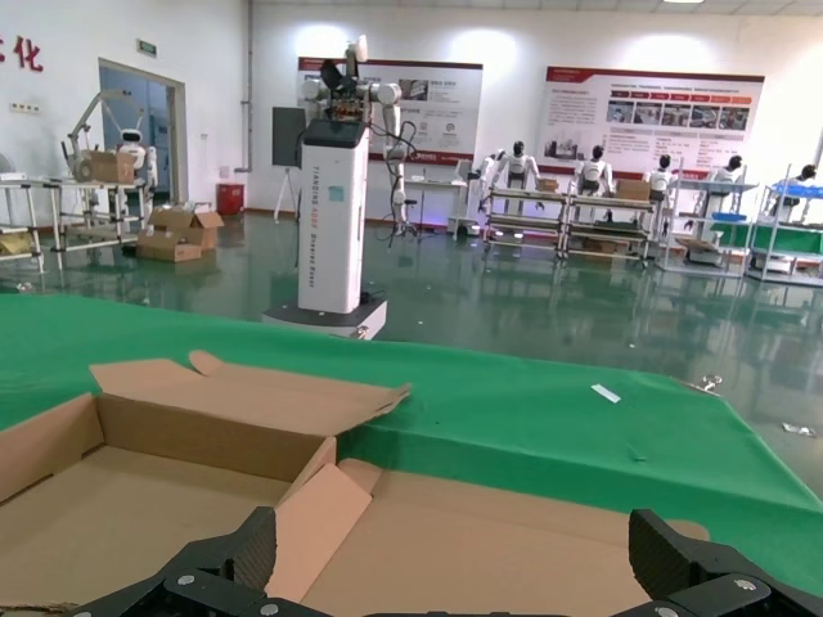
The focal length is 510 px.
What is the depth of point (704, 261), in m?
5.545
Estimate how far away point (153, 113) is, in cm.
574.1
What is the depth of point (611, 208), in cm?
555.0
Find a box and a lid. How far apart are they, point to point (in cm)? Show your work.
Box: pixel (630, 189), depth ≈ 562.3 cm
Lid: pixel (261, 397), depth ≈ 57.4 cm
Difference in the image plane ≈ 298.7 cm
Depth difference = 562.3 − 57.4 = 504.9 cm
Distance = √(difference in the image plane² + depth difference²) = √(298.7² + 504.9²) = 586.6 cm
